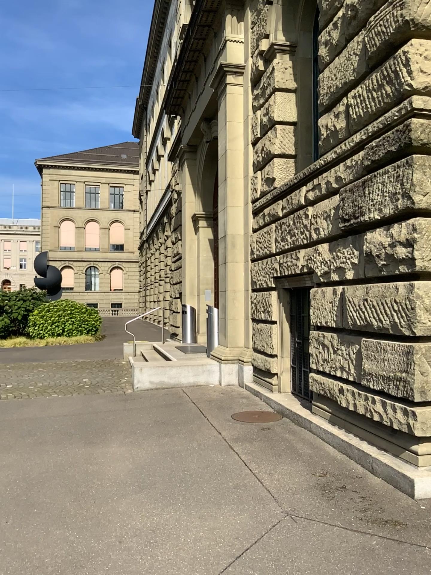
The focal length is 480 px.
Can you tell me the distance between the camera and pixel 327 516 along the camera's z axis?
335cm

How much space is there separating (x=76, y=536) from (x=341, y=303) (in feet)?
10.4

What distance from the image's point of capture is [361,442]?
14.6 ft

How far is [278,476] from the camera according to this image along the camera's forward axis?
158 inches

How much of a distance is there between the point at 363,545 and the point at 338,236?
9.66ft

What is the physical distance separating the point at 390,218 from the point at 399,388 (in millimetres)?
1449

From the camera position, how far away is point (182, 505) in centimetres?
351

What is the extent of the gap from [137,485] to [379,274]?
2.73m

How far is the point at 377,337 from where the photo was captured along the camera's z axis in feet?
14.0

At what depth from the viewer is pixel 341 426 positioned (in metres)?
4.87

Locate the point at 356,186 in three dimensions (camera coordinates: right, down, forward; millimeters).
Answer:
(1387, -923, 4680)

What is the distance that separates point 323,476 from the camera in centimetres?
399

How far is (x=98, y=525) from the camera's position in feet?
10.5

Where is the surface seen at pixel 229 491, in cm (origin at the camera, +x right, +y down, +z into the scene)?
(11, 164, 373)

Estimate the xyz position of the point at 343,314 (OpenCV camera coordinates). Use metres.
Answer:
(1.31, 0.34, 4.87)

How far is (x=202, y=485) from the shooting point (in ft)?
12.6
